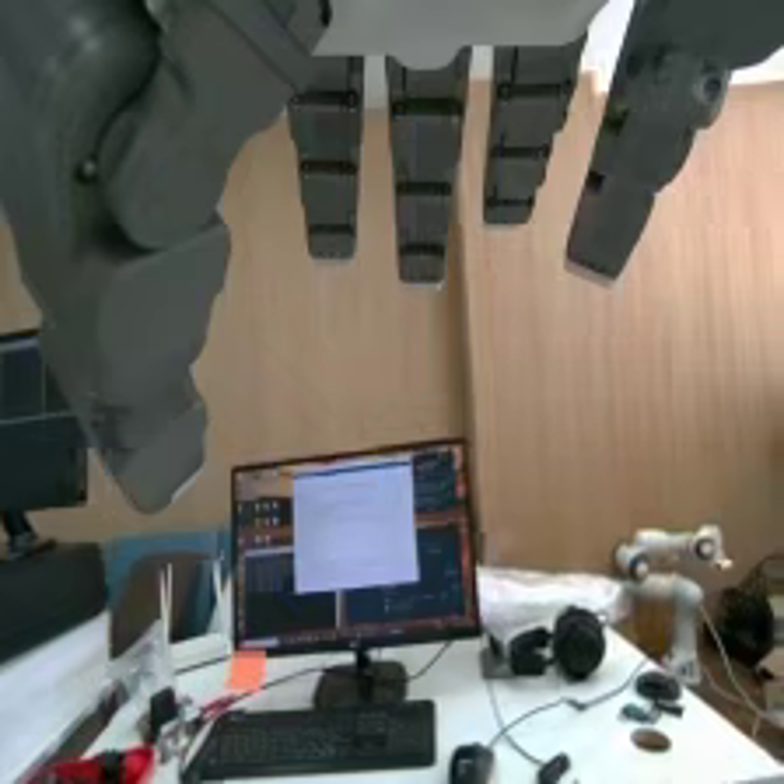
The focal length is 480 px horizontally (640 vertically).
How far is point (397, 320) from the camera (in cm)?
269.8
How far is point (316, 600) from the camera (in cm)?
104.4
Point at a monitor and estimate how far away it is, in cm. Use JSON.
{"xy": [306, 582], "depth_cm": 105.2}
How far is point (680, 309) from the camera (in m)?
2.684
